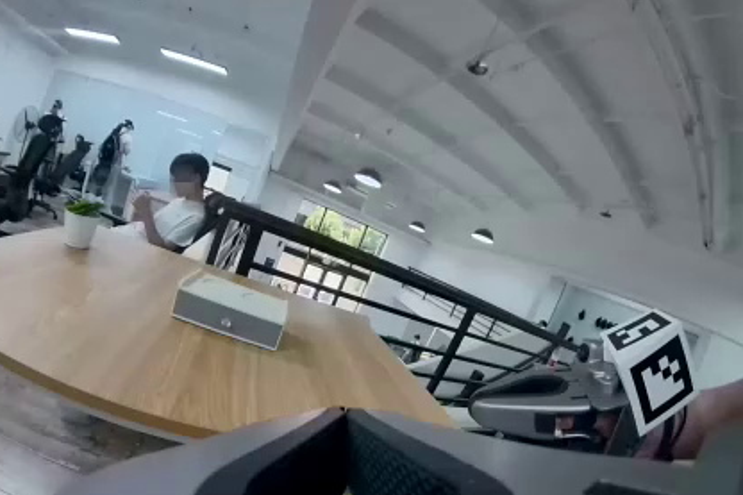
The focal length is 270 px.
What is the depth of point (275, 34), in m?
3.17
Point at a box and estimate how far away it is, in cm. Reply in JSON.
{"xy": [229, 308], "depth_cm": 55.8}
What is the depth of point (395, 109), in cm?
436.7
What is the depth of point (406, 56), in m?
3.11
